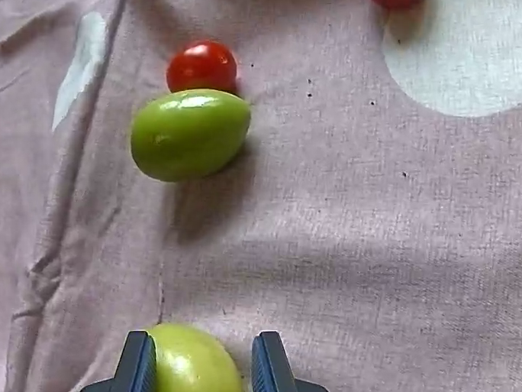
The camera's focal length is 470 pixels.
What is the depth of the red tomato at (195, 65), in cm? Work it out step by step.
Actual span ≈ 2.7 cm
Edge pixels: (167, 65), (237, 67)
Span in pixels = √((237 - 167)² + (67 - 65)²) = 70 px
Distance from the camera = focal length × actual span / span in pixels = 470 × 2.7 / 70 = 18.1 cm
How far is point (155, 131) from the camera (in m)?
0.162
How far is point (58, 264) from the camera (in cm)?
18.2
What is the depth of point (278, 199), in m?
0.159
